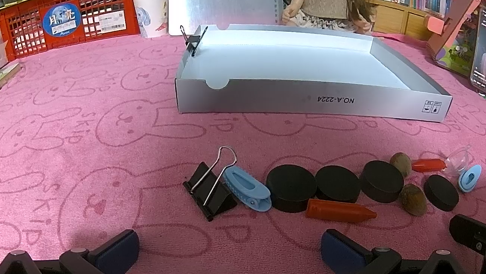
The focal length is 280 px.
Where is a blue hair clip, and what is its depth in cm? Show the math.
Pixel: (249, 190)
Edge pixels: (223, 171), (271, 207)
Apparent size = √((271 − 223)² + (207 − 171)²) = 60 px
True size ≈ 3.8 cm
Depth = focal length × true size / apparent size = 280 × 3.8 / 60 = 17.7 cm
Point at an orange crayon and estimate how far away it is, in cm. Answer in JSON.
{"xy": [340, 210], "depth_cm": 16.0}
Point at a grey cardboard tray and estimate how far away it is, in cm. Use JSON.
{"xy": [309, 101], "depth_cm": 24.7}
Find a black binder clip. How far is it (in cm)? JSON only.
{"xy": [210, 192], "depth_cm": 17.1}
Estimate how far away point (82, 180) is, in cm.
19.0
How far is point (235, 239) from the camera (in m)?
0.158
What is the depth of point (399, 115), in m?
0.254
